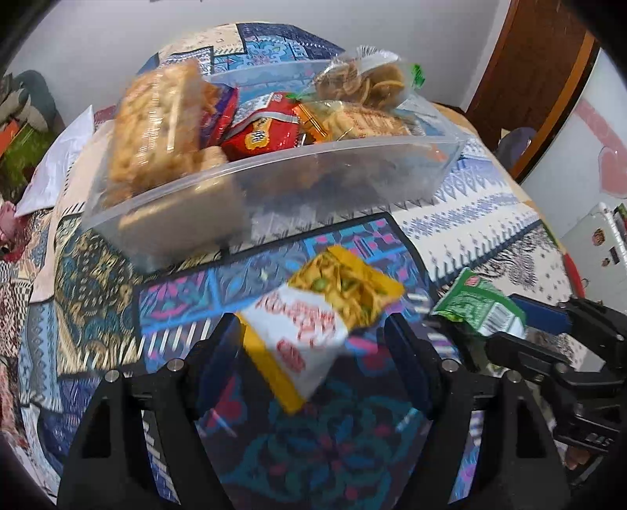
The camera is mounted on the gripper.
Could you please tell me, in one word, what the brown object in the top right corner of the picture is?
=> Door
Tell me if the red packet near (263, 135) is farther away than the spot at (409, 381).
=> Yep.
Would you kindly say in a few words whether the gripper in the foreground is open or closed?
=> It is open
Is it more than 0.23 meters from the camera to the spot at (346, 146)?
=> Nope.
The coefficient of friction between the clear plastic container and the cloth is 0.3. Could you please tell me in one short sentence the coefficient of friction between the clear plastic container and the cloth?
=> The coefficient of friction is 0.3.
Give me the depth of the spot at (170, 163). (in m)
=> 0.094 meters.
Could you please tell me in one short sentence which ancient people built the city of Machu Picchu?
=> The Inca built Machu Picchu.
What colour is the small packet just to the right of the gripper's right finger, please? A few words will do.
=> Green and white
